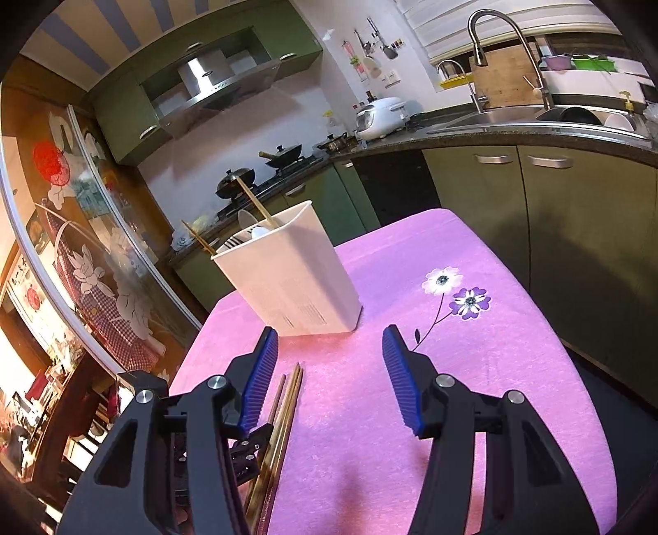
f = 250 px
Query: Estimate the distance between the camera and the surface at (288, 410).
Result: It's roughly 24.8 centimeters from the lens.
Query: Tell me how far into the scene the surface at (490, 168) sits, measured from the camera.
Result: Roughly 58.0 centimeters from the viewpoint.
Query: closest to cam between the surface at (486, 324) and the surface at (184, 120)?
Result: The surface at (486, 324) is closer.
